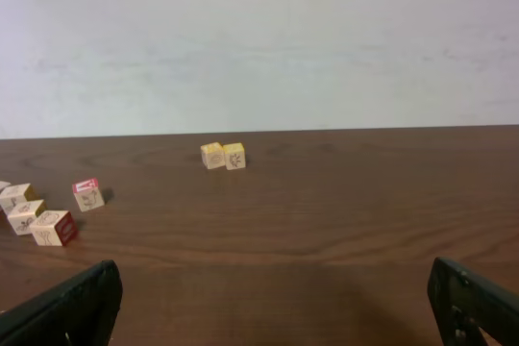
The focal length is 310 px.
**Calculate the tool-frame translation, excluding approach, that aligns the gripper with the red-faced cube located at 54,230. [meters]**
Left by 0.237 m and down by 0.128 m.

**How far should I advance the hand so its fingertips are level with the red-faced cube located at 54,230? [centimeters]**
20.9 cm.

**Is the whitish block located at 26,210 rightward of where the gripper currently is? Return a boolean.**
False

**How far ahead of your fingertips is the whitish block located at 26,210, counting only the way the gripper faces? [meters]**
0.238 m.

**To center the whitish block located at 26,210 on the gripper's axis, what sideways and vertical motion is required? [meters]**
Left by 0.286 m and down by 0.122 m.

